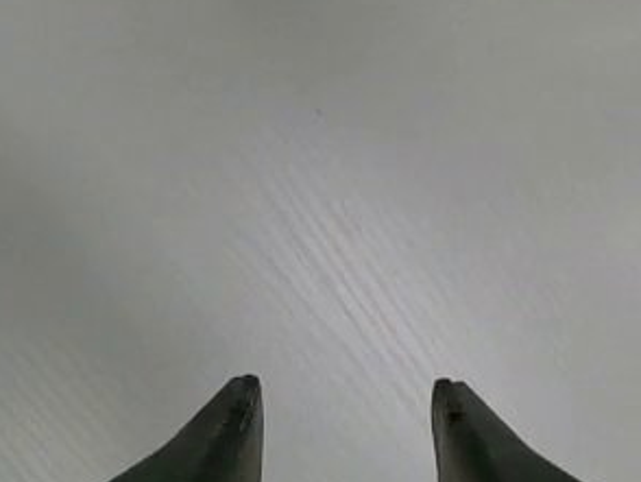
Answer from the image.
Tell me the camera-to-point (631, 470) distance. 33.8 cm
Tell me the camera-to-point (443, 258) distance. 32.2 cm
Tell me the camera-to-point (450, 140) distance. 32.2 cm
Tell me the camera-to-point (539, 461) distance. 10.2 cm
